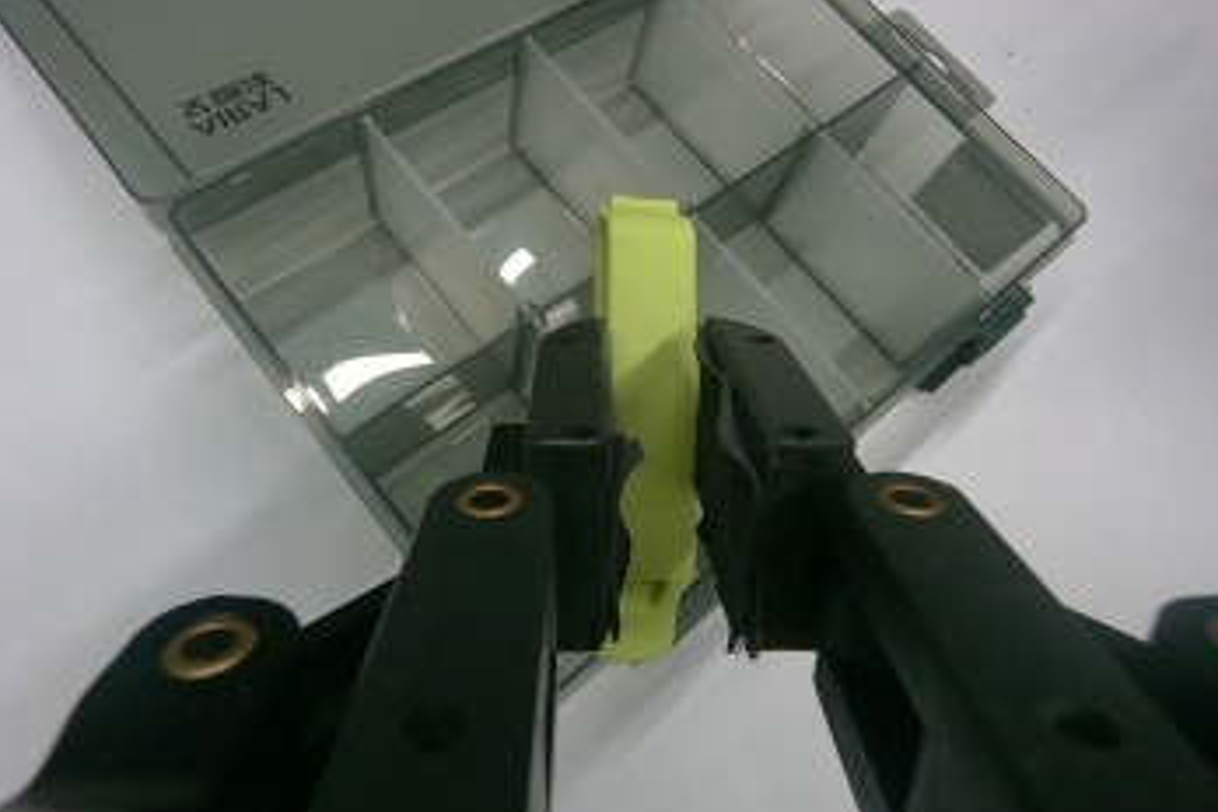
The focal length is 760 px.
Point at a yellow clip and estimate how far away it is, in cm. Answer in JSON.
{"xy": [645, 232], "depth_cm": 9.6}
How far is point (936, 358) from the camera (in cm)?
18.7
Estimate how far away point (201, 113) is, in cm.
19.7
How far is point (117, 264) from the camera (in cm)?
19.7
